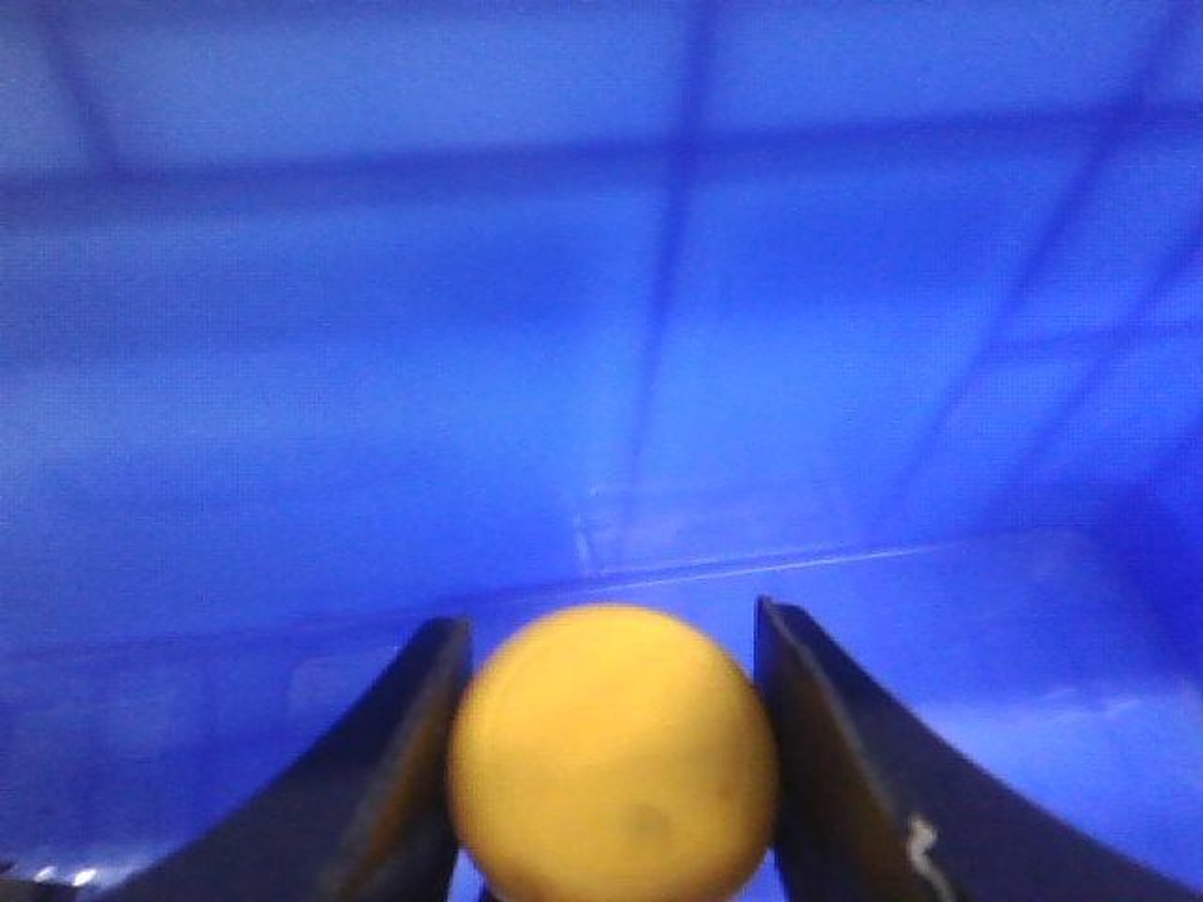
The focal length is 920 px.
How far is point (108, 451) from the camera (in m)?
0.15
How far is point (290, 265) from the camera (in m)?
0.13
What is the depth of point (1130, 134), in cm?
14.1
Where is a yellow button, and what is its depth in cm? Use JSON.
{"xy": [611, 769], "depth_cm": 9.3}
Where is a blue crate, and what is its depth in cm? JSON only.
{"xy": [495, 314], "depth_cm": 14.4}
